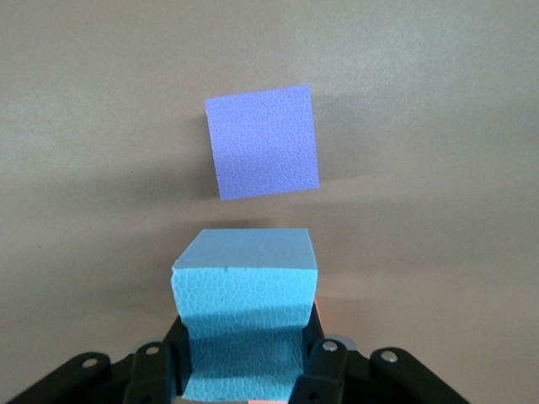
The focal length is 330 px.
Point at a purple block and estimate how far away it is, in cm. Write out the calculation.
Location: (261, 130)
Opposite edges: (256, 91), (270, 193)
Apparent span = √((270 - 256)² + (193 - 91)²) = 103 px
Actual span ≈ 5.5 cm
Distance = focal length · actual span / apparent span = 330 · 5.5 / 103 = 17.6 cm
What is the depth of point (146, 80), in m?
0.230
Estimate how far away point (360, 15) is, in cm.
21.8
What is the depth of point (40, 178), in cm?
24.7
